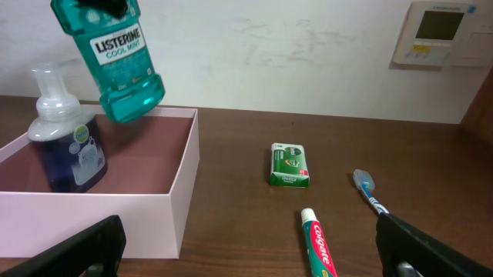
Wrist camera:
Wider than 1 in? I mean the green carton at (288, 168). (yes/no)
yes
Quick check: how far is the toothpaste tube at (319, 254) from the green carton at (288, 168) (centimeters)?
~13.8 cm
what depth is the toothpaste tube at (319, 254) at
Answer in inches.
~10.1 in
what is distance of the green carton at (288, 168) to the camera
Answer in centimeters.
~37.3 cm
